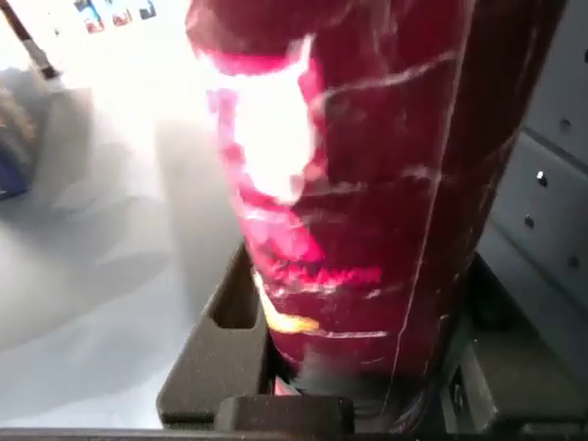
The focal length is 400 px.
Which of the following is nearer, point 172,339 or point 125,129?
point 172,339

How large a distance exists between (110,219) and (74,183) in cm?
5.7

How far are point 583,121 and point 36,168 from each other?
34.7 centimetres

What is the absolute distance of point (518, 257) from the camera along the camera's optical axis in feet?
0.624

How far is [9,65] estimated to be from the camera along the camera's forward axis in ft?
1.100

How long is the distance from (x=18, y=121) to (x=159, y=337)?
221 millimetres

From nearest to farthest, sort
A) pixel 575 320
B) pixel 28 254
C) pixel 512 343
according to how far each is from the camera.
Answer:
pixel 512 343 → pixel 575 320 → pixel 28 254

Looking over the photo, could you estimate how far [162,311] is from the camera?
0.214 metres

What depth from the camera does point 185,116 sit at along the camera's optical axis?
1.083 ft

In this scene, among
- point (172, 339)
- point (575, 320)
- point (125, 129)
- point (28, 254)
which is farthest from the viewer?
point (125, 129)

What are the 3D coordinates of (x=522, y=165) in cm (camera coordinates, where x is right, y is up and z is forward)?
(10.0, 2.4, 16.8)

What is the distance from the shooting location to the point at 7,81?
32.1cm

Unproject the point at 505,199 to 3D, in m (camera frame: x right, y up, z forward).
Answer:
(0.103, 0.010, 0.187)

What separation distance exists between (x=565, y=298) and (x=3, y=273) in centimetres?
30.7

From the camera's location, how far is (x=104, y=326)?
0.217 metres

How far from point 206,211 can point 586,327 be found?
206 millimetres

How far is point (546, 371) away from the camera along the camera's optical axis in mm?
71

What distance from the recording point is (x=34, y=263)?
10.01 inches

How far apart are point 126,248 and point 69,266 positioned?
36 mm

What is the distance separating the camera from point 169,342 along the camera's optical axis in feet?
0.662

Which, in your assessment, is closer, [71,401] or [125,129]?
[71,401]

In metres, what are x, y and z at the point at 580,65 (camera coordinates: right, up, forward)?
(0.097, 0.052, 0.127)

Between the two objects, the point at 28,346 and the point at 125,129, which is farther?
the point at 125,129
